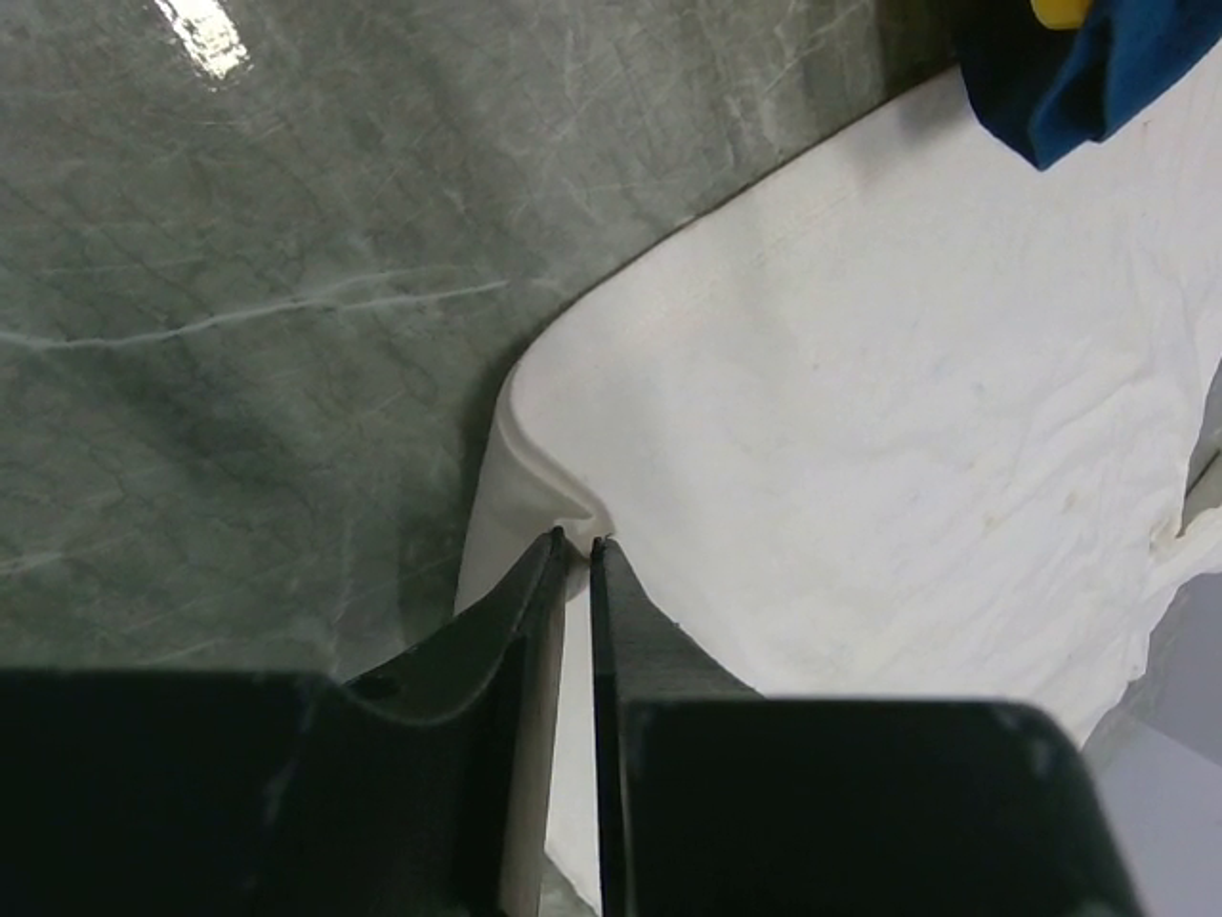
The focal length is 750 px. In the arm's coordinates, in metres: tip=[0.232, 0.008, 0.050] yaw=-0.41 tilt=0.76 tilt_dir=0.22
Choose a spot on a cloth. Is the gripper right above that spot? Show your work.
Cloth: at (1051, 90)
Going straight down, the gripper lands at: (491, 484)
Error right in the picture ≈ 0.105 m
Error up in the picture ≈ 0.085 m
Picture right, in the arm's axes = (cos(yaw), sin(yaw)) = (cos(-0.41), sin(-0.41)) = (0.917, -0.399)
Picture up, in the arm's axes = (-sin(yaw), cos(yaw)) = (0.399, 0.917)
Move = error right × picture right + error up × picture up = 0.105 × (0.917, -0.399) + 0.085 × (0.399, 0.917) = (0.130, 0.036) m
Target = tip + move = (0.232, 0.008) + (0.130, 0.036) = (0.362, 0.044) m
Distance to move = √(0.130² + 0.036²) = 0.135 m
Lined up (within 0.02 m)? 0.135 ≥ 0.02, so no
